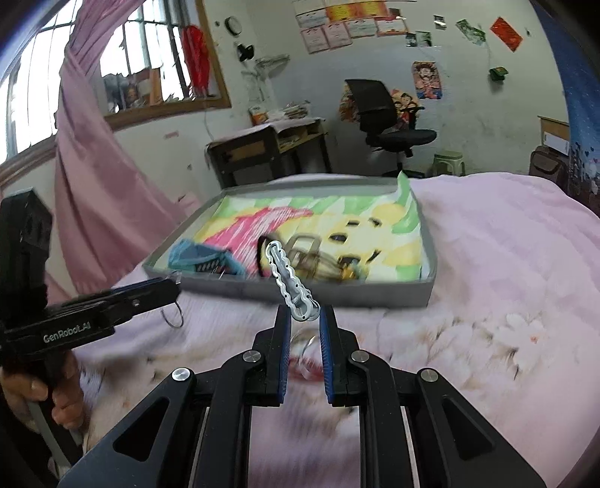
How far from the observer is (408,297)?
174 mm

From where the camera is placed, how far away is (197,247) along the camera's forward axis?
0.281 m

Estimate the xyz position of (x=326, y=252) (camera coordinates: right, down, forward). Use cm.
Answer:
(2.9, -0.1, 26.6)

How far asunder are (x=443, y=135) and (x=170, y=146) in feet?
6.854

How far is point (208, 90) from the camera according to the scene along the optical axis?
1064mm

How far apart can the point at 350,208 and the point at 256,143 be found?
33.32 inches

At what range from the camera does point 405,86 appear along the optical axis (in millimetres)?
1456

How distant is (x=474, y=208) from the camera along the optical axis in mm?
288

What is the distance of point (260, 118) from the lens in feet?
4.761

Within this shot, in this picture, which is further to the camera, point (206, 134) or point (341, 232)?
point (206, 134)

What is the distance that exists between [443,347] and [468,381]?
0.033 meters

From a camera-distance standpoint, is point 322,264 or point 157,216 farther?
point 157,216

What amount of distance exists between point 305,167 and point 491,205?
2.005 metres

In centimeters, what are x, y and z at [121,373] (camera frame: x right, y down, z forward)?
(-15.7, 10.5, 13.3)

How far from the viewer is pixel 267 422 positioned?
0.115m

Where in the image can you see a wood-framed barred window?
(149,56)

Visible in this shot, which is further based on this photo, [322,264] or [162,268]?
[162,268]

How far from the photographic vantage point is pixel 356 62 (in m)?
1.456
